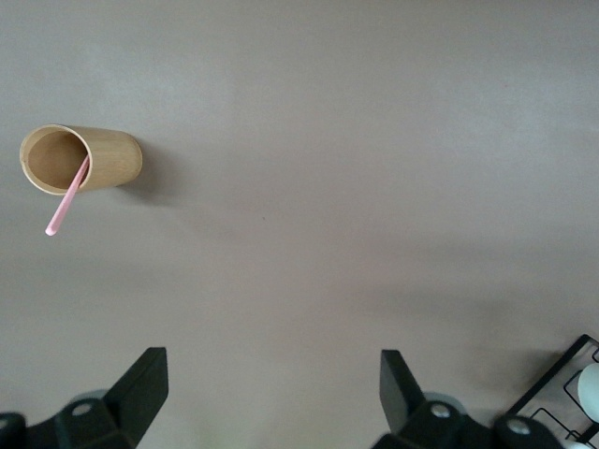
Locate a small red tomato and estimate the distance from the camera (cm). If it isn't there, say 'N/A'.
N/A
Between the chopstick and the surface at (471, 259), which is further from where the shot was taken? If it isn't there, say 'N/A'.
I'd go with the surface at (471, 259).
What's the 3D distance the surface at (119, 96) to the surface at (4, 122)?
About 17.8 cm apart.
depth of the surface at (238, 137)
It's 51.8 cm away.
